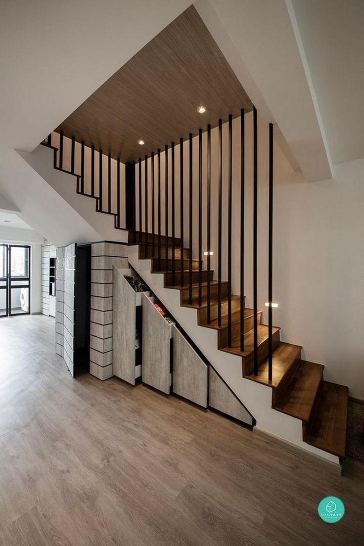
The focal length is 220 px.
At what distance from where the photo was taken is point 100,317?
9.24ft

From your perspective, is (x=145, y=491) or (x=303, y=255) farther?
(x=303, y=255)

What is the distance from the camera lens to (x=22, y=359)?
11.4 ft

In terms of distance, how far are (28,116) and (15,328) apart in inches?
213

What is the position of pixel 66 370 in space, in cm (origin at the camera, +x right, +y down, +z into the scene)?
(-165, 139, 311)

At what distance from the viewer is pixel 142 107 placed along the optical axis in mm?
2162

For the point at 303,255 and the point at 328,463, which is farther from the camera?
the point at 303,255

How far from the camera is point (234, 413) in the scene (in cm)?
204

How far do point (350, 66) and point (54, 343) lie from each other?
5.37 m

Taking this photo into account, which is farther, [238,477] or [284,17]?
[238,477]

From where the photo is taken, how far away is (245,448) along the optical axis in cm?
174

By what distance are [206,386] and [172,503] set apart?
936mm

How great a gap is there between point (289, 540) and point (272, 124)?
9.09ft

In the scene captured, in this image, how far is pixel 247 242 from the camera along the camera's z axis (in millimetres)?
3004

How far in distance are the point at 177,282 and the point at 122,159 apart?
2.11 meters

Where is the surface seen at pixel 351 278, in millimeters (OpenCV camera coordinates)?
(1812, 55, 2320)

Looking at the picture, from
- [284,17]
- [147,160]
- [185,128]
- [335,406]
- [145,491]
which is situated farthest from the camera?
[147,160]

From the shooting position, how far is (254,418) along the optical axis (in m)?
1.92

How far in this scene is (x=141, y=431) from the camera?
75.7 inches

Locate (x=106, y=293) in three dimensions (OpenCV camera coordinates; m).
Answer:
(-0.97, 0.26, 2.77)

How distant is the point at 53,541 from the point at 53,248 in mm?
7233

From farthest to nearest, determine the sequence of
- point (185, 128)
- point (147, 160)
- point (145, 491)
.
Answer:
point (147, 160) > point (185, 128) > point (145, 491)

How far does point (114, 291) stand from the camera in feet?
9.21
